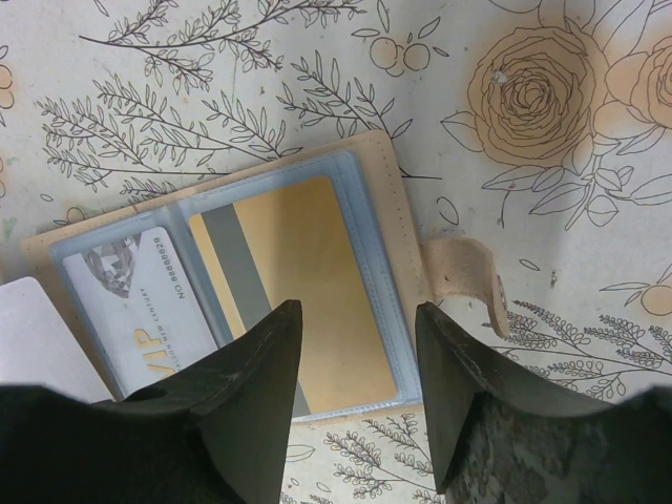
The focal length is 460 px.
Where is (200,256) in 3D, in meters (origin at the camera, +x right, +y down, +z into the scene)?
(-0.049, 0.002, 0.169)

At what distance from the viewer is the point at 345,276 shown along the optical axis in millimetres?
157

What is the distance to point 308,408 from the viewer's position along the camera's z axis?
175 millimetres

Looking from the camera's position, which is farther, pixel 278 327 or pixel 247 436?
pixel 278 327

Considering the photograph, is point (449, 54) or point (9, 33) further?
point (9, 33)

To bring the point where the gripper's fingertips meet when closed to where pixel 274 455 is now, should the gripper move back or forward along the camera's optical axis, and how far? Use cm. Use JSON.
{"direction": "back", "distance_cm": 4.5}

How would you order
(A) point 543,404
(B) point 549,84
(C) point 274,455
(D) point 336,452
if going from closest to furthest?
(A) point 543,404 < (C) point 274,455 < (B) point 549,84 < (D) point 336,452

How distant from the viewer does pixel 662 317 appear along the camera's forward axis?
5.58 inches

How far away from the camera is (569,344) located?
0.15 metres

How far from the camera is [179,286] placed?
175mm

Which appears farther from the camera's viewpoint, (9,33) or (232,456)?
(9,33)

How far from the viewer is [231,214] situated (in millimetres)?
160

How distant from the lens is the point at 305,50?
0.15 m

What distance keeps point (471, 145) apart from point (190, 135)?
100mm

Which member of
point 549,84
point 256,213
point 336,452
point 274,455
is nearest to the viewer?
point 274,455

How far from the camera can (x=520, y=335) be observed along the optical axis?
156 mm

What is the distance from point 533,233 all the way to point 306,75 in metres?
0.09

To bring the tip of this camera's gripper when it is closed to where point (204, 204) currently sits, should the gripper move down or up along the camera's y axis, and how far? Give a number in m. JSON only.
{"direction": "up", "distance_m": 0.037}

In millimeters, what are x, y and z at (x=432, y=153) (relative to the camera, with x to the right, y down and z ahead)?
(31, -32, 147)

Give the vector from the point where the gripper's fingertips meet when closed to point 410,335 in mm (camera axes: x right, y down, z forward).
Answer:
(19, 10, 11)

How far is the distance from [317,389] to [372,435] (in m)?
0.03

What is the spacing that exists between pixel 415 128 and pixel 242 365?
9.5cm

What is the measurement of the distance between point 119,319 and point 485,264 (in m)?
0.14

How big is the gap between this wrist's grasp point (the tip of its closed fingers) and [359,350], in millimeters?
21

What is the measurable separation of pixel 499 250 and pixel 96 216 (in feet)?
0.51

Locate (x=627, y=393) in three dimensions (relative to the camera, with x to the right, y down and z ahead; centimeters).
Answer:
(10.2, 4.9, 15.1)

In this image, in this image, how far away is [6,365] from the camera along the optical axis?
178mm
